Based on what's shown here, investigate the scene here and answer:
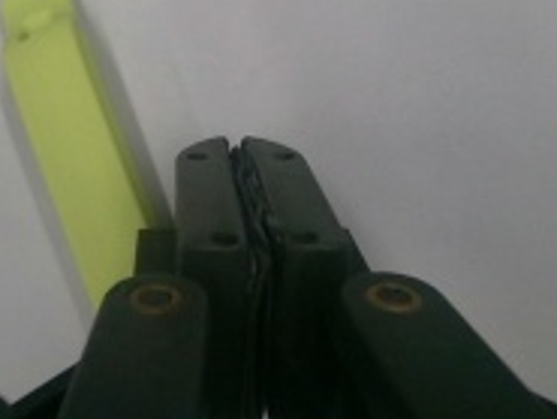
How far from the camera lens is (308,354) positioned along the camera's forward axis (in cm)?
7.7

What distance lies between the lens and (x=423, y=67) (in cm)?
11.5

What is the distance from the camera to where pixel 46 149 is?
10.5 centimetres

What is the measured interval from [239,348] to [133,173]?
0.148 ft

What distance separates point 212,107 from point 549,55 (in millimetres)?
57

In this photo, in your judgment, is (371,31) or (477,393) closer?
(477,393)

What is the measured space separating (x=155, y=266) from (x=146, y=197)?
0.114 ft

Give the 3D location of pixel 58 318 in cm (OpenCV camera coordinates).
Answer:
(-3.8, 1.9, 11.1)

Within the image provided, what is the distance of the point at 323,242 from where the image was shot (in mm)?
74

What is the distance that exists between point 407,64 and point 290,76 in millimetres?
20

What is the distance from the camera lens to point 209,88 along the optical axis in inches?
4.45

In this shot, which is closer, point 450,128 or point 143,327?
point 143,327

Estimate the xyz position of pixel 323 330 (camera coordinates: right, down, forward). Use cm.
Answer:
(0.5, 1.3, 7.6)

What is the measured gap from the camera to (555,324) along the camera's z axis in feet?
0.380

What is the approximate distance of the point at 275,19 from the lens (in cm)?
11.4

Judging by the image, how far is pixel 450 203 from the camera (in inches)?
4.53
